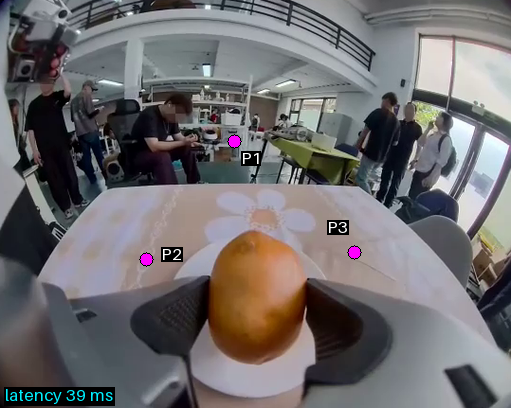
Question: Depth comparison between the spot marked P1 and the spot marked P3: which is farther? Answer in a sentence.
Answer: The spot marked P1 is deeper.

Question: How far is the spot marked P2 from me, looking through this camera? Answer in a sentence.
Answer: That's 140 millimetres.

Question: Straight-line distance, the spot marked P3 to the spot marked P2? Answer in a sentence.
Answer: I'd say 276 millimetres.

